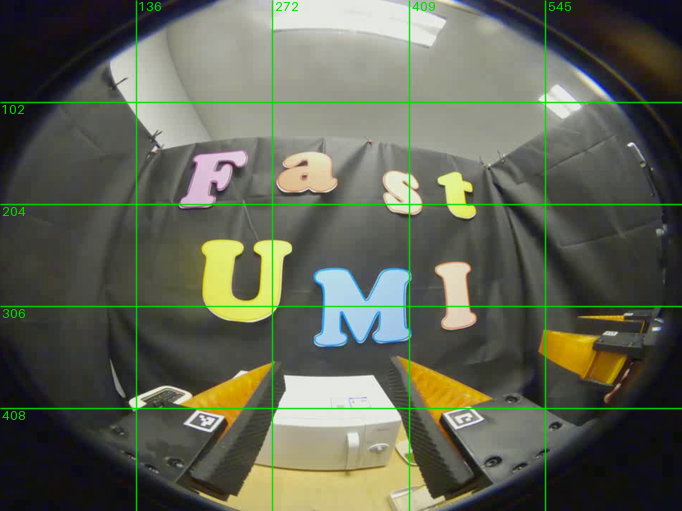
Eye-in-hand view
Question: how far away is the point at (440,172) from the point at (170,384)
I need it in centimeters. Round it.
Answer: 166

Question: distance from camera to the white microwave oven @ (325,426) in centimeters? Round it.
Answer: 34

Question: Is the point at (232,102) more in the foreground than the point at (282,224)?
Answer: No

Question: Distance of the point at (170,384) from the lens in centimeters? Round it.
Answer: 55

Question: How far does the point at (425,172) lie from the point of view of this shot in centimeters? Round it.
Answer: 101

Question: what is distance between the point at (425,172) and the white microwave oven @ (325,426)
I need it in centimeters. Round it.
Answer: 119

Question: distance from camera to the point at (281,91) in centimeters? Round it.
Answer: 147

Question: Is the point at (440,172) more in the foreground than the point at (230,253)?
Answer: No

